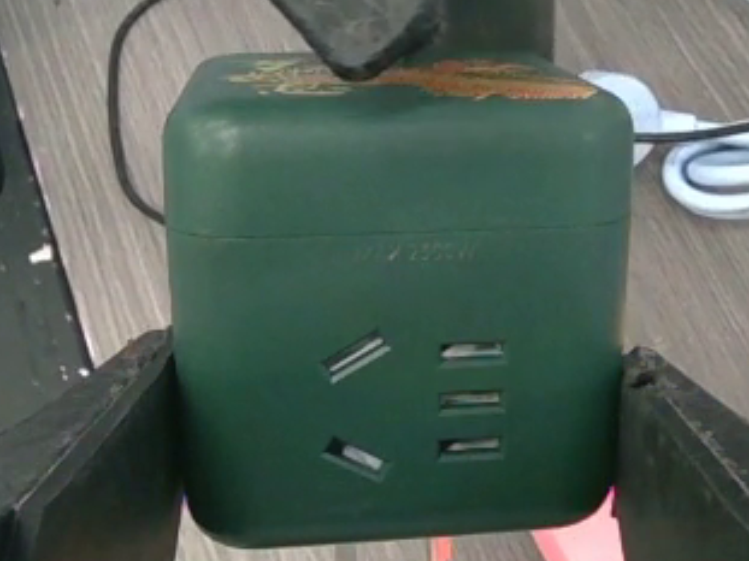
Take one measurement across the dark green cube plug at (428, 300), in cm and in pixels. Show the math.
True span: about 5.4 cm
Endpoints: (172, 300), (622, 300)
Apparent span = 622 - 172 = 450 px
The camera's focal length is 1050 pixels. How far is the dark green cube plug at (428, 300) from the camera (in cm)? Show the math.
Depth = focal length * true span / apparent span = 1050 * 5.4 / 450 = 12.6 cm
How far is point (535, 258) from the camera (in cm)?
12.3
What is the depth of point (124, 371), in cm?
12.9
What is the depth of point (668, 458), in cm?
11.4
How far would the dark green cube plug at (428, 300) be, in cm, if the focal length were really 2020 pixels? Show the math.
Depth = focal length * true span / apparent span = 2020 * 5.4 / 450 = 24.2 cm
